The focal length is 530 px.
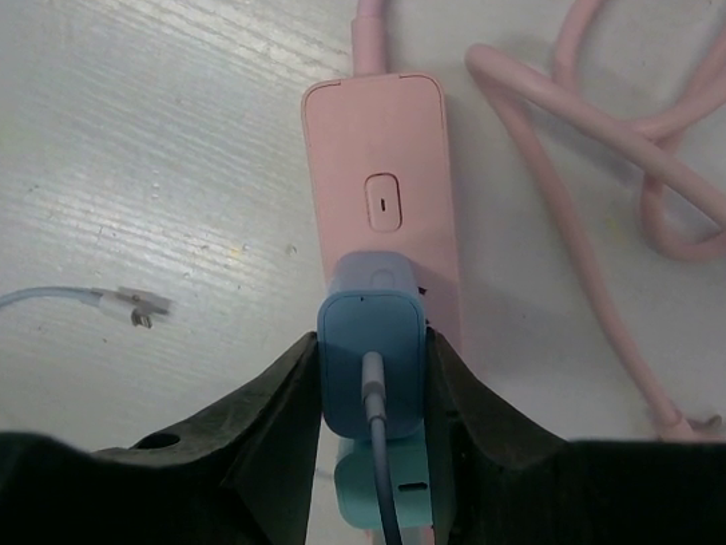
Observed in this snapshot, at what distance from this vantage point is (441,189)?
0.537ft

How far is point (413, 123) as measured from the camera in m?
0.159

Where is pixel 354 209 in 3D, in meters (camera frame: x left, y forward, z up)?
(0.002, 0.167, 0.020)

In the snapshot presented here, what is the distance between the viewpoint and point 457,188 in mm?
190

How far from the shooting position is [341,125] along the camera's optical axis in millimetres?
161

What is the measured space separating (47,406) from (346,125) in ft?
0.560

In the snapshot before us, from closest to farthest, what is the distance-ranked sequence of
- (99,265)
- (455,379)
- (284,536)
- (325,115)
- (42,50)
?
(284,536), (455,379), (325,115), (42,50), (99,265)

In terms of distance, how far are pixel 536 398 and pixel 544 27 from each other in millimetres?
140

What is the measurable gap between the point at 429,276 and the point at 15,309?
0.162 m

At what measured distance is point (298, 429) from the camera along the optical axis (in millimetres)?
96

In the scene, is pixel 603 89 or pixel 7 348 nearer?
pixel 603 89

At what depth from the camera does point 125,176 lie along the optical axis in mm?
193

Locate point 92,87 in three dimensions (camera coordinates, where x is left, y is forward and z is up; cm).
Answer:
(9.3, 18.5, 6.3)

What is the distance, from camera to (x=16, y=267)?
204 mm

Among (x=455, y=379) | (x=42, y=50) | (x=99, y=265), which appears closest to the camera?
(x=455, y=379)

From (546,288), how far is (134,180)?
158mm

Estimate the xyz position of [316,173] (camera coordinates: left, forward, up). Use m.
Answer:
(0.014, 0.165, 0.031)

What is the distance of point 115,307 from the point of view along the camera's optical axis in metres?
0.207

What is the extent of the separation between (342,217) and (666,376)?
0.150m

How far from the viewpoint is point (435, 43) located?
177mm

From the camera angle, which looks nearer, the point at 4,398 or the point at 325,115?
the point at 325,115

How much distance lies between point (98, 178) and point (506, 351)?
166 millimetres

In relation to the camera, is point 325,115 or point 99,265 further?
point 99,265
